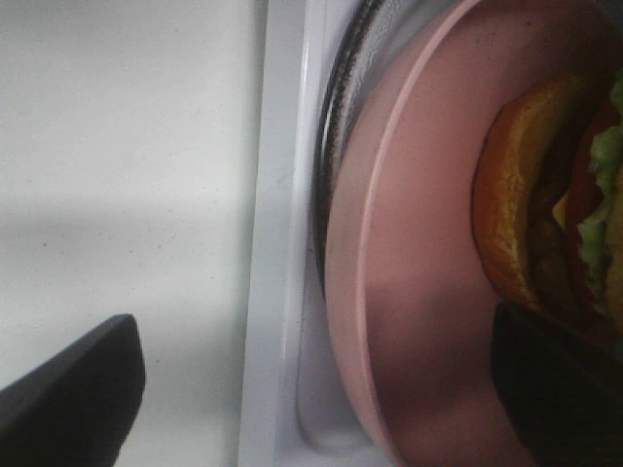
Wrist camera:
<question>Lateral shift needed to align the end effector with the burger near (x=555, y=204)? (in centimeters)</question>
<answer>Taken left-right from the claw, the burger near (x=555, y=204) is located 8.8 centimeters to the right.</answer>
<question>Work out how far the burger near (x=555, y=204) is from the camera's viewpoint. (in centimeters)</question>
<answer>Measured from the camera, the burger near (x=555, y=204) is 17.5 centimeters away.</answer>
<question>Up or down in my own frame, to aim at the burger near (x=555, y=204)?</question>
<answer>Per the wrist feed, pointing the jaws at the burger near (x=555, y=204) needs a move up.</answer>
